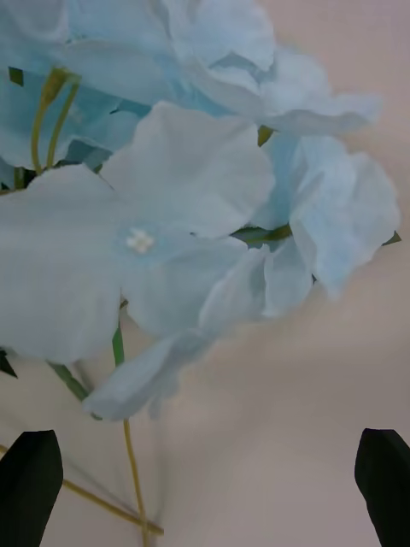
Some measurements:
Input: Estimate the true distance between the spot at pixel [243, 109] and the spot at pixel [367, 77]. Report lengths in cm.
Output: Roughly 5.4 centimetres.
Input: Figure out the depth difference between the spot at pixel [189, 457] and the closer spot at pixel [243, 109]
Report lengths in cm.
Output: Roughly 7.2 centimetres.
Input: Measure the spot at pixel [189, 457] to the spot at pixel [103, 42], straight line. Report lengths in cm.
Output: Roughly 21.7 centimetres.
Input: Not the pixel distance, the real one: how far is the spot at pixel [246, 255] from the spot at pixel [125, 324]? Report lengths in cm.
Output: Roughly 7.2 centimetres.
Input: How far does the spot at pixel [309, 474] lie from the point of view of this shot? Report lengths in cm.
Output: Roughly 20.3 centimetres.
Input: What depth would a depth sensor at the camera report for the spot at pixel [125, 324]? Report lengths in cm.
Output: Roughly 17.4 centimetres.
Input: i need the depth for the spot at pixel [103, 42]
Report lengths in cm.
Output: Roughly 13.2 centimetres.
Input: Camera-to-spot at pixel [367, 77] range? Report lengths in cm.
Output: Roughly 13.5 centimetres.
